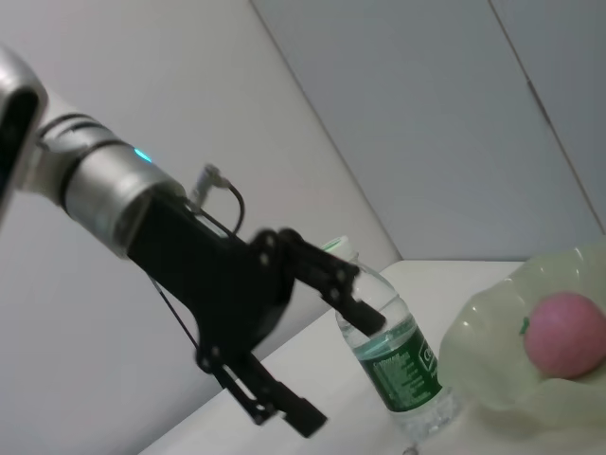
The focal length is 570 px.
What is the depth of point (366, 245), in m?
0.945
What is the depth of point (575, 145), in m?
0.543
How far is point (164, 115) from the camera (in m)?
0.854
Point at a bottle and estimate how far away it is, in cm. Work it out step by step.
Location: (399, 360)
Opposite edges: (355, 354), (413, 318)
Size in pixels = √((413 − 355)² + (354 − 318)²) = 68 px
Real size ≈ 5.7 cm
Distance = focal length × real size / size in pixels = 570 × 5.7 / 68 = 47.8 cm
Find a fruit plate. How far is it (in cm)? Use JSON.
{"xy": [485, 364], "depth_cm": 48.4}
